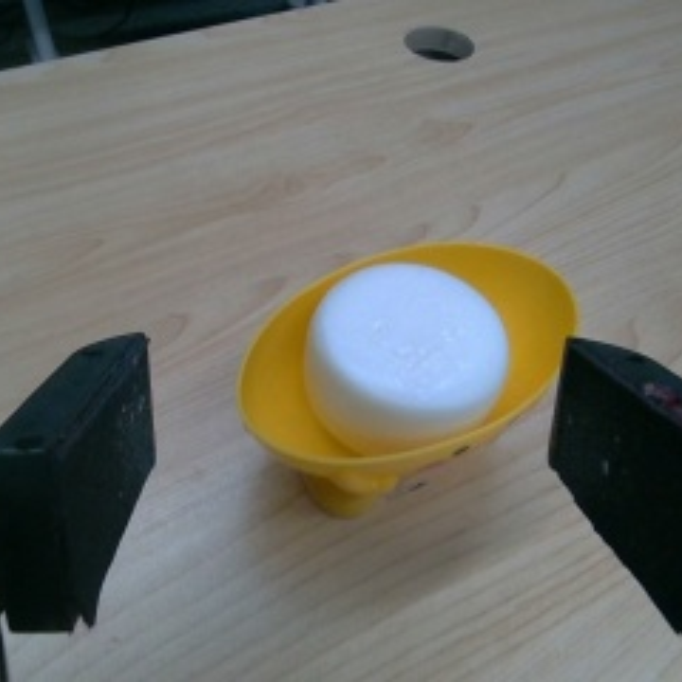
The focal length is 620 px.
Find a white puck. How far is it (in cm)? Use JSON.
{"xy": [407, 353], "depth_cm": 18.9}
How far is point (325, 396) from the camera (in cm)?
19.3
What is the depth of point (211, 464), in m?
0.233
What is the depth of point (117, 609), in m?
0.201
